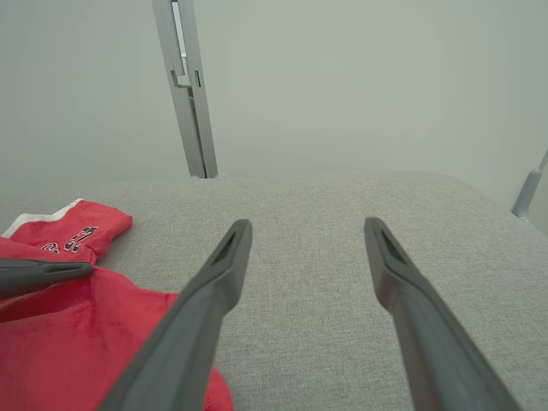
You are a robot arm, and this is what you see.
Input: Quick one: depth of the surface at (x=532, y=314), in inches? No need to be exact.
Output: 9
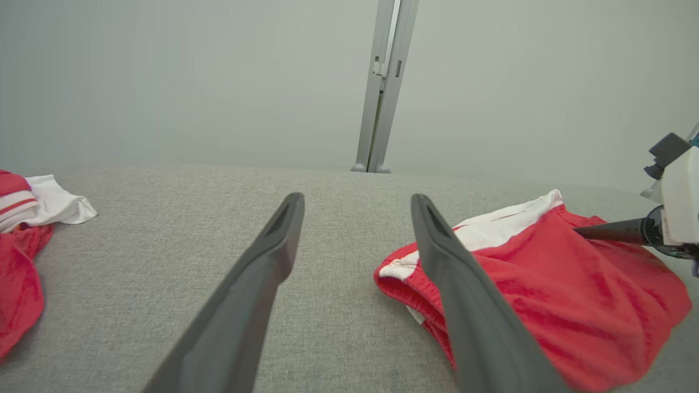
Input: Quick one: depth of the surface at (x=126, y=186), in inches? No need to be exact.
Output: 12
